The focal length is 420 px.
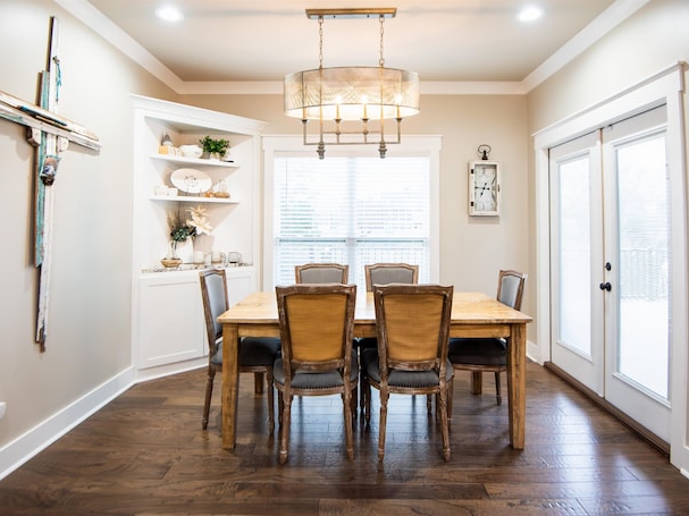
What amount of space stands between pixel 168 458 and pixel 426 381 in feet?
4.80

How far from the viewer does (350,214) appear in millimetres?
4254

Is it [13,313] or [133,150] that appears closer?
[13,313]

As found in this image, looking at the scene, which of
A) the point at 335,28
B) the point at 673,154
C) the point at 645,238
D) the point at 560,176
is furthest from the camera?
the point at 560,176

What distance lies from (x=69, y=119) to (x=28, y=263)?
973 mm

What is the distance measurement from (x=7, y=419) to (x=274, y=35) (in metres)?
2.97

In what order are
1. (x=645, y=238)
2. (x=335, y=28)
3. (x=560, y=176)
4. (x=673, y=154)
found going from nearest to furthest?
(x=673, y=154)
(x=645, y=238)
(x=335, y=28)
(x=560, y=176)

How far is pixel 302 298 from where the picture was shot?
6.94 feet

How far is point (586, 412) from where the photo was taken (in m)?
2.84

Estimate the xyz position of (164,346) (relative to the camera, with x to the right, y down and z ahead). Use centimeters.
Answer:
(-154, 75, 355)

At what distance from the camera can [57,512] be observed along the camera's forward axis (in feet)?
6.04

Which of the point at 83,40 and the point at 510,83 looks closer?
the point at 83,40

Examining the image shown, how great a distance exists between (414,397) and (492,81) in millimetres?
3102

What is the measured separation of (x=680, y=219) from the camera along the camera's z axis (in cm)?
213

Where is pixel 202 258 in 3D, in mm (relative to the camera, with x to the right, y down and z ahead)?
(-1374, 0, 4037)

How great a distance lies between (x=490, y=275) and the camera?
4189mm

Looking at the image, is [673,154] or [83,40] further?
[83,40]

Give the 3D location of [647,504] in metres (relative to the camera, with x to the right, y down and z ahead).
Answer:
(1.37, 1.12, 1.87)

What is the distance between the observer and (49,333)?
2448 mm

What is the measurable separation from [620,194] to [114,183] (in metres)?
3.63

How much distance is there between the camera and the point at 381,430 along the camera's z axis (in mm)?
2182

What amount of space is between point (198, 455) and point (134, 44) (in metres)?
3.07

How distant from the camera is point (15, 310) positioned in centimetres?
218
